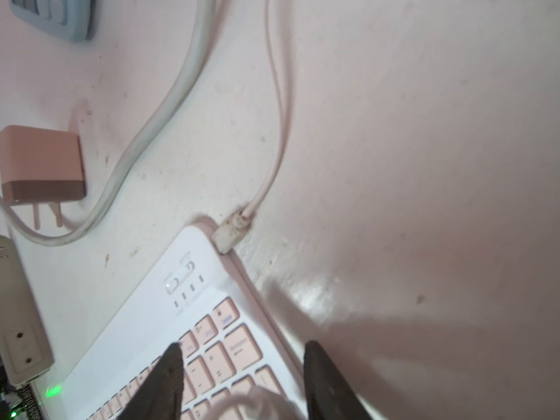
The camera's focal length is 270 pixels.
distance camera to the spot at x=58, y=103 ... 7 inches
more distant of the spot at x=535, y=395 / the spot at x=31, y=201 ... the spot at x=31, y=201
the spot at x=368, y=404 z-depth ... 4 inches
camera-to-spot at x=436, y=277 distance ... 3 inches
